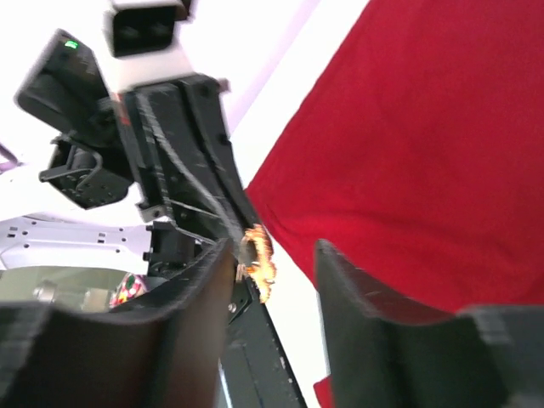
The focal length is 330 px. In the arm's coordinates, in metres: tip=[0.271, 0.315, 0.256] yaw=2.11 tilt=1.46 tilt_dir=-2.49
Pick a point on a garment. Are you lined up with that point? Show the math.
Garment: pixel (406, 161)
Spot straight below the gripper: (470, 317)
Gap right in the picture ≈ -0.019 m
Gap up in the picture ≈ 0.177 m
Picture right, in the arm's axes = (cos(yaw), sin(yaw)) = (cos(2.11), sin(2.11)) = (-0.513, 0.858)
Picture up, in the arm's axes = (-sin(yaw), cos(yaw)) = (-0.858, -0.513)
Move = gap right × picture right + gap up × picture up = -0.019 × (-0.513, 0.858) + 0.177 × (-0.858, -0.513) = (-0.142, -0.107) m
New position = tip + move = (0.271, 0.315) + (-0.142, -0.107) = (0.129, 0.208) m
Distance to move = √((-0.142)² + (-0.107)²) = 0.178 m
Lined up (within 0.02 m)? 0.178 ≥ 0.02, so no
